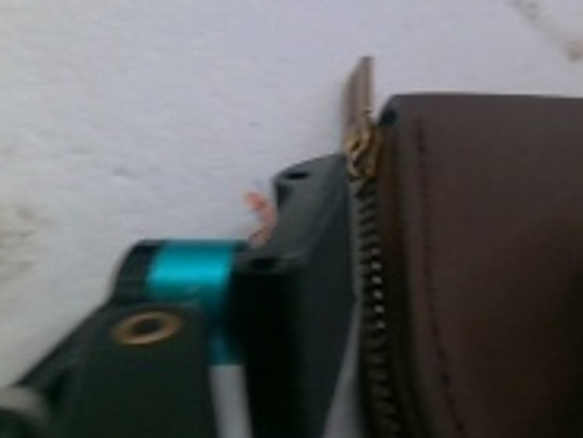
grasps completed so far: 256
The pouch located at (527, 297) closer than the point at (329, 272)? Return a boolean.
False
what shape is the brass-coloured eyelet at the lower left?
a round ring
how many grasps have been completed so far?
256 grasps
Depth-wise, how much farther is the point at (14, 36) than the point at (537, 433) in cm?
4.7
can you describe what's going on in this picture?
a dark gripper with a bright teal part comes in from the lower left, right up against a brown zippered item on the right. the background is a pale, slightly marked surface, and the whole shot is a bit blurry.
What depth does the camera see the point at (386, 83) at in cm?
14.9
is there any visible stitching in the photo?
yes, there's a line of stitching on the brown item.
